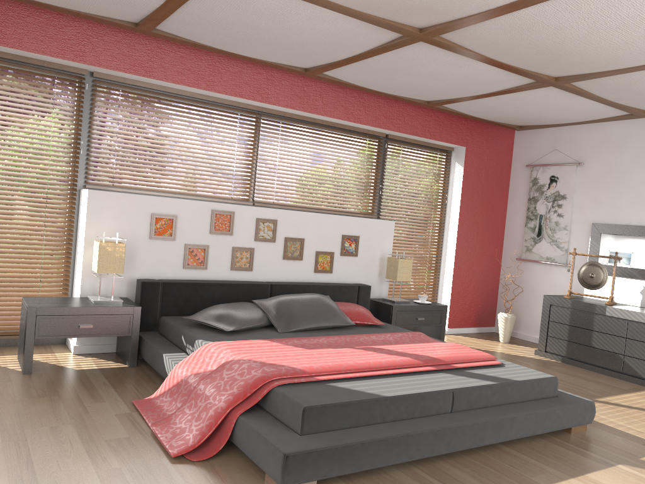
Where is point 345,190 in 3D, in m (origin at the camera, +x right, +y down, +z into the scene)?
(0.23, -0.52, 5.59)

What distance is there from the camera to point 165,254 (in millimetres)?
4381

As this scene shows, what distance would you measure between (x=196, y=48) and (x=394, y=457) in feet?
11.4

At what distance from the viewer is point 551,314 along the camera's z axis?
18.0 feet

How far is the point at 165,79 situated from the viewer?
4372 millimetres

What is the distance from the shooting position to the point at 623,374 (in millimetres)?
4859

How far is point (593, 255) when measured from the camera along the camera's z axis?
538cm

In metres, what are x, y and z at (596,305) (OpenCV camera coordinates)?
(2.50, 0.58, 5.10)

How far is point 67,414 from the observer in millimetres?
2909

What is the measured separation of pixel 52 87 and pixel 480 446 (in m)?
3.75

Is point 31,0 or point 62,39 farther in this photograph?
point 62,39

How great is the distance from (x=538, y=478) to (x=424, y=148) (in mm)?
4083

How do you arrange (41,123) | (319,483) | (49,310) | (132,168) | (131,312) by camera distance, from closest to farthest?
(319,483)
(49,310)
(131,312)
(41,123)
(132,168)

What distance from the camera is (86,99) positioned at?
4.26 metres

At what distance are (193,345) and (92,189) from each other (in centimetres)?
162

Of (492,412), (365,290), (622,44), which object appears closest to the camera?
(492,412)

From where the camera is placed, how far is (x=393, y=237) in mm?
6006

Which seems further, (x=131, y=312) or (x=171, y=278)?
(x=171, y=278)

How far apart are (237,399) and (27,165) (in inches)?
102

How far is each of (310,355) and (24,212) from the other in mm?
2445

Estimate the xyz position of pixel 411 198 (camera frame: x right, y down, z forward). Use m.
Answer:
(0.97, -0.47, 6.07)

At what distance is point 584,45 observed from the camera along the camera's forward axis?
3344 mm
